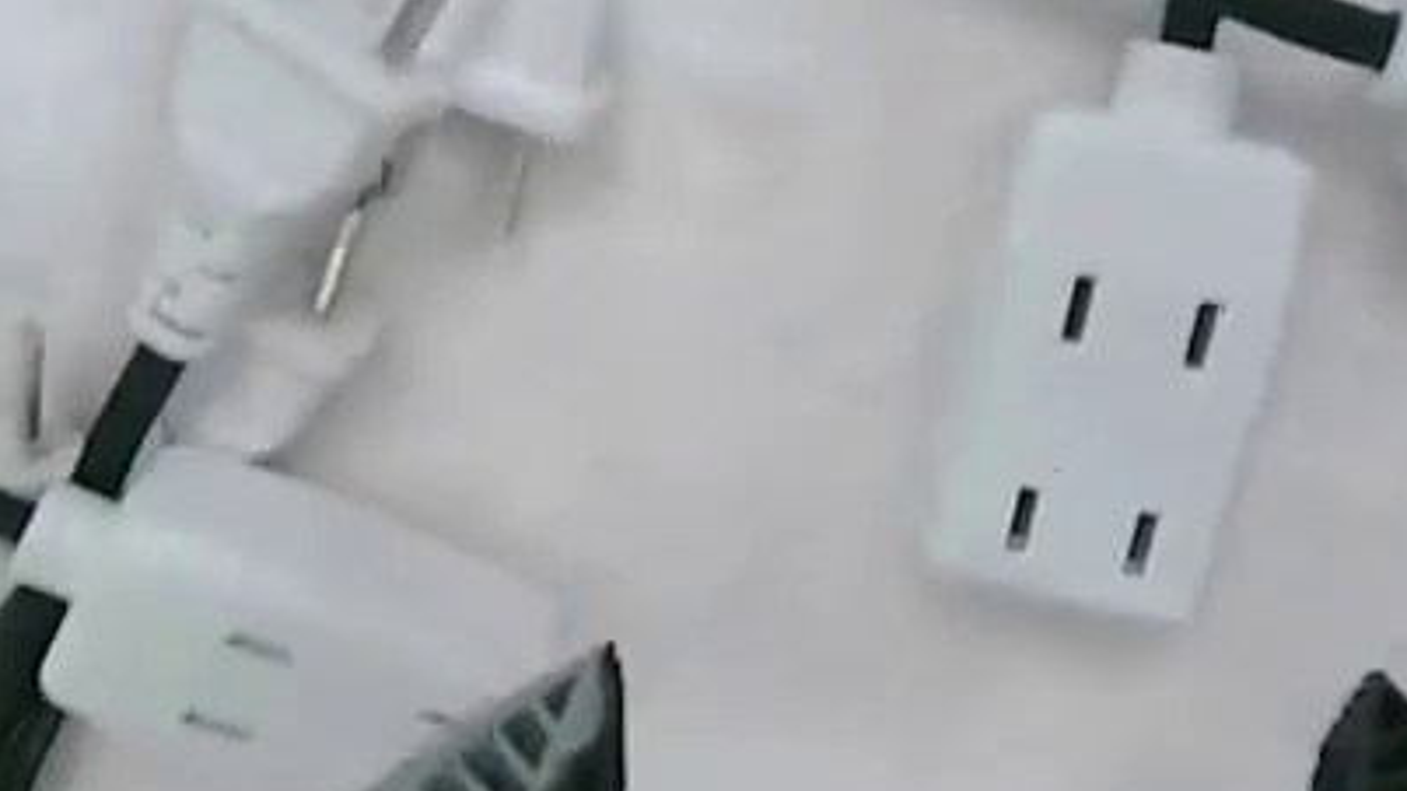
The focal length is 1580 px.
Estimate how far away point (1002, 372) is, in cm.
17.0
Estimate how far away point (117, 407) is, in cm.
17.4
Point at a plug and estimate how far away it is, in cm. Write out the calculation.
Position in the image: (1142, 274)
Endpoints: (1061, 600), (1194, 53)
Size in the image = √((1194 − 1061)² + (600 − 53)²) = 563 px
True size ≈ 6.0 cm
Distance = focal length × true size / size in the image = 1580 × 6.0 / 563 = 16.8 cm
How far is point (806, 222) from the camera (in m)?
0.173
